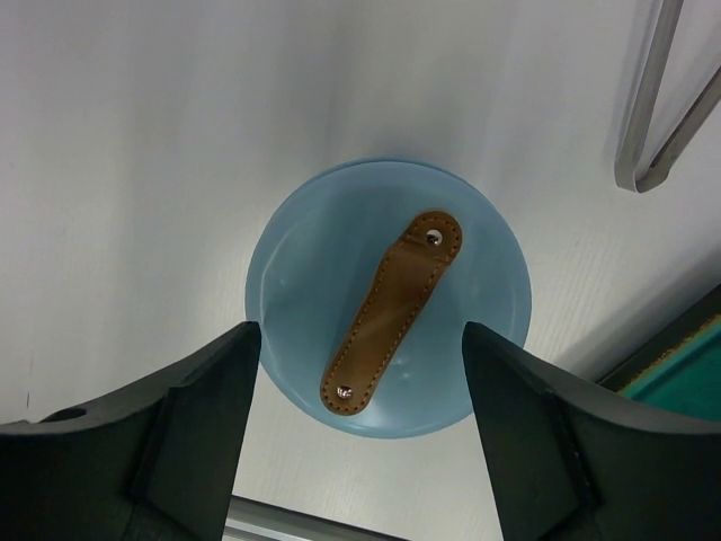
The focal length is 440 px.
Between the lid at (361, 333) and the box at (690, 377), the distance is 29.5 cm.
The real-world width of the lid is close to 8.2 cm.
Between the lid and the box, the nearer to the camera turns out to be the lid.
